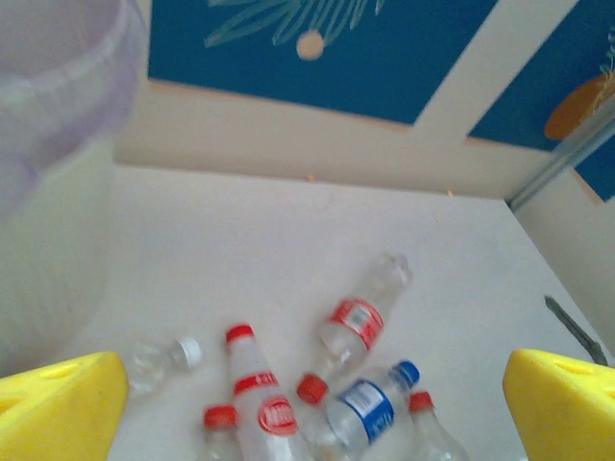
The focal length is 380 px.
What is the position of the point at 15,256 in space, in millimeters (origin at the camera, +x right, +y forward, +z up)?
(-172, 220, -16)

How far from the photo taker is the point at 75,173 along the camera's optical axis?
22.1 centimetres

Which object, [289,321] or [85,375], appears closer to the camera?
[85,375]

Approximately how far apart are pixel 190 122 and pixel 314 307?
0.31 metres

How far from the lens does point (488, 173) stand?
79.7cm

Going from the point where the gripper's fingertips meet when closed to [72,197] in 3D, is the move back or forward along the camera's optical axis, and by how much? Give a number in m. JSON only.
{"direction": "forward", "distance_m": 0.140}

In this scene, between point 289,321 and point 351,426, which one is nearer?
point 351,426

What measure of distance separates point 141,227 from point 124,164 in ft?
0.42

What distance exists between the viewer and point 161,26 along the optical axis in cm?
41.8

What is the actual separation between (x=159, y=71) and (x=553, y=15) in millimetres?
547

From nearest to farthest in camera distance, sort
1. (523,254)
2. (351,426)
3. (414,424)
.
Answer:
(351,426) < (414,424) < (523,254)

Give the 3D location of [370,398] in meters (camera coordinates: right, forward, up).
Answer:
(0.064, 0.383, -0.171)

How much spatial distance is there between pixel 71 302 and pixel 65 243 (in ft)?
0.30

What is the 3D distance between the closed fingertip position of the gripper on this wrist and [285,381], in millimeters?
355

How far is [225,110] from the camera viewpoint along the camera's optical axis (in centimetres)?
52.5

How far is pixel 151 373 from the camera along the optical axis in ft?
1.13

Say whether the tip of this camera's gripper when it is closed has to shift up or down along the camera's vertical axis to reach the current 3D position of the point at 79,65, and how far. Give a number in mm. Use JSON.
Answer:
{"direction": "up", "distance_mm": 112}

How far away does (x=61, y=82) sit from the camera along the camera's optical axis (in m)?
0.17

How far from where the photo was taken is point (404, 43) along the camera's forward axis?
0.51 meters

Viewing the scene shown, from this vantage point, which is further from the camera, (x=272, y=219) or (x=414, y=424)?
(x=272, y=219)

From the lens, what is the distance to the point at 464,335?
0.56 m

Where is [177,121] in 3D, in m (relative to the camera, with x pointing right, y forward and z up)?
(-0.180, 0.519, 0.150)

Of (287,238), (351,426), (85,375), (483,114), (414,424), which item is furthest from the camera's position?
(483,114)

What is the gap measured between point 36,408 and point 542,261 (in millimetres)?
867

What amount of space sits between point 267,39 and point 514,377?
46.8 centimetres

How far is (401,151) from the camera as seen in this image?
0.68 m

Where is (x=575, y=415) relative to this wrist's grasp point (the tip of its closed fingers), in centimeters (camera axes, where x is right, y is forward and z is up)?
(4.8, -2.4, 0.0)
